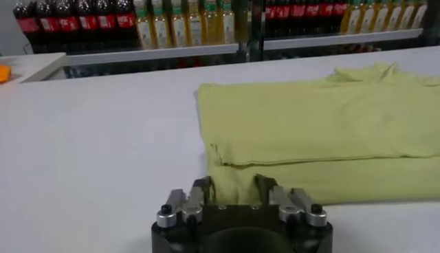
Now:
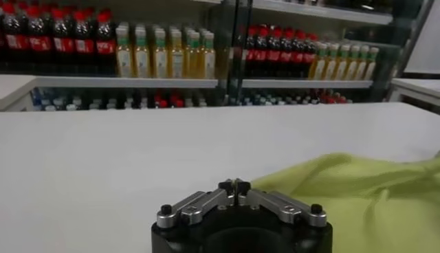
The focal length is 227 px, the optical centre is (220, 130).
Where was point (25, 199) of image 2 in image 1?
[47, 144]
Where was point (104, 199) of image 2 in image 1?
[110, 143]
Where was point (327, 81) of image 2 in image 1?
[364, 34]
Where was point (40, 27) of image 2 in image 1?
[67, 7]
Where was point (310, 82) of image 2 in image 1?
[342, 37]
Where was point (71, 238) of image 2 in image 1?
[79, 171]
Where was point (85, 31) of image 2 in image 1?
[105, 7]
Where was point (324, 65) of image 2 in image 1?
[359, 16]
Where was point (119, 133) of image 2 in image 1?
[130, 92]
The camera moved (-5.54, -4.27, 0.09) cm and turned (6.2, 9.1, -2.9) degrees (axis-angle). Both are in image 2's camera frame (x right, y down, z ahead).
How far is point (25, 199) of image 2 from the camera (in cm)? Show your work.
Same point in image 1: (47, 144)
Lens distortion: small
With the camera's turn undone = (47, 144) rotated by (-6.2, -9.1, 2.9) degrees = (-22, 162)
Parallax in x = -22 - 25 = -47 px
Pixels from centre = -22 - 220 = -242 px
Depth = (focal length * move right - pixels from centre * move ahead) / parallax = (227 * (-5.54) - (-242) * 0.09) / (-47) = (-1257.58 - (-21.78)) / (-47) = -1235.8 / (-47) = 26.3 cm
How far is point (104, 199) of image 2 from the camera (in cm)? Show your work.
Same point in image 1: (110, 143)
Lens distortion: small
With the camera's turn undone = (110, 143) rotated by (-6.2, -9.1, 2.9) degrees = (58, 163)
Parallax in x = 58 - 104 = -46 px
Pixels from centre = 58 - 220 = -162 px
Depth = (focal length * move right - pixels from centre * move ahead) / parallax = (227 * (-5.54) - (-162) * 0.09) / (-46) = (-1257.58 - (-14.58)) / (-46) = -1243 / (-46) = 27.0 cm
